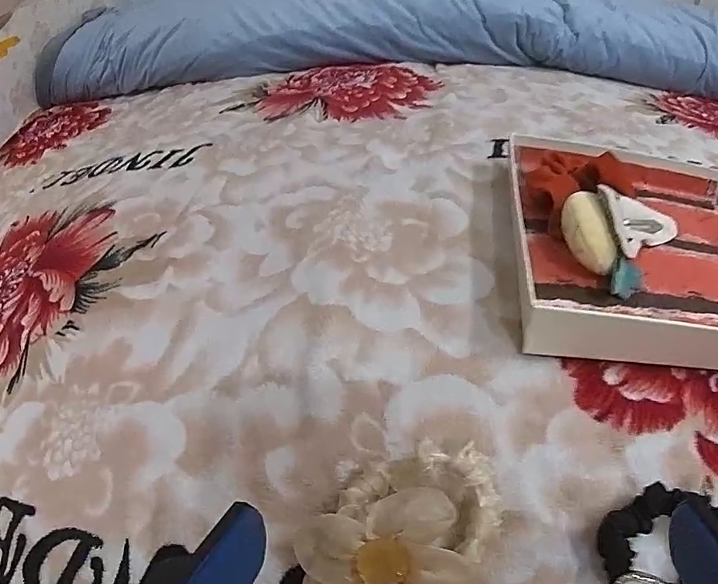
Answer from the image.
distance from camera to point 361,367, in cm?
Roughly 25.6 cm.
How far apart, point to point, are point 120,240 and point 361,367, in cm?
Somewhere around 26.1 cm.
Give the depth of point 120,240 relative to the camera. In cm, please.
Depth: 38.9 cm.
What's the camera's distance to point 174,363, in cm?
Approximately 27.3 cm.
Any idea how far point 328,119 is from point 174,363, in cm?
Roughly 37.2 cm in a straight line.
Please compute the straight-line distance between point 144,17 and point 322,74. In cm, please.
That's roughly 43.0 cm.
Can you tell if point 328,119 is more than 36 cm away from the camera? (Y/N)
Y
